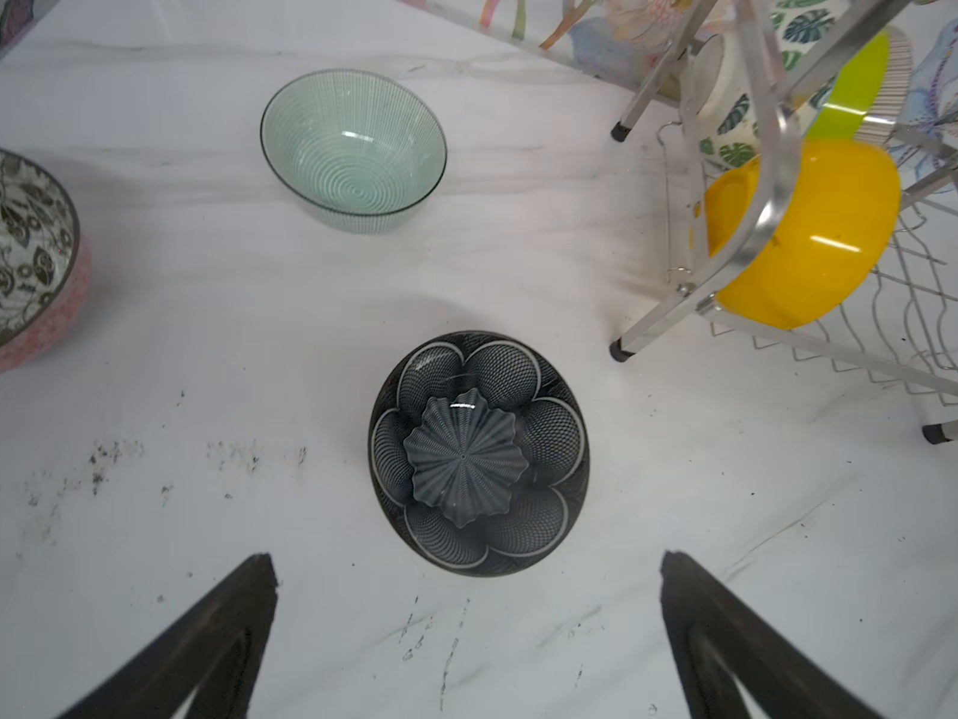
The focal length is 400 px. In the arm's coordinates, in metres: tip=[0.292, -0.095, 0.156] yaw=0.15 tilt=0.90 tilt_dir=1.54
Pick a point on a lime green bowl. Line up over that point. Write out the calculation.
Lime green bowl: at (353, 143)
Spot straight below the gripper: (405, 558)
Offset right in the picture: about -0.055 m
Offset up in the picture: about 0.259 m
Picture right, in the arm's axes = (cos(yaw), sin(yaw)) = (cos(0.15), sin(0.15)) = (0.989, 0.149)
Picture up, in the arm's axes = (-sin(yaw), cos(yaw)) = (-0.149, 0.989)
Move = offset right * picture right + offset up * picture up = -0.055 * (0.989, 0.149) + 0.259 * (-0.149, 0.989) = (-0.093, 0.248) m
New position = tip + move = (0.292, -0.095) + (-0.093, 0.248) = (0.199, 0.153) m
Length of the move = sqrt((-0.093)^2 + 0.248^2) = 0.265 m
Lined up before the move (within 0.02 m)? 0.265 >= 0.02, so no
